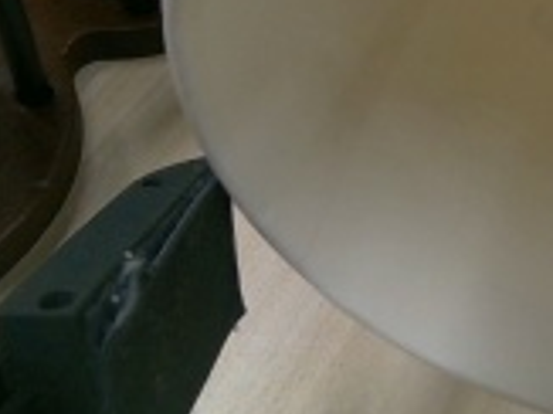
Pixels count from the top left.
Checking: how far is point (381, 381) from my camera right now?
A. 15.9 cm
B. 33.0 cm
A. 15.9 cm
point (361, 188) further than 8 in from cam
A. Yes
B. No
B. No
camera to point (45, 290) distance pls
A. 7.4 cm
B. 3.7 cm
A. 7.4 cm
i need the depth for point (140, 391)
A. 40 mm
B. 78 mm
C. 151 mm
B. 78 mm
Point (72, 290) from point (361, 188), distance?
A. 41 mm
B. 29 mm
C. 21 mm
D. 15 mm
A. 41 mm
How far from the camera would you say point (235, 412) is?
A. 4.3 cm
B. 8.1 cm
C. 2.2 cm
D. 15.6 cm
D. 15.6 cm
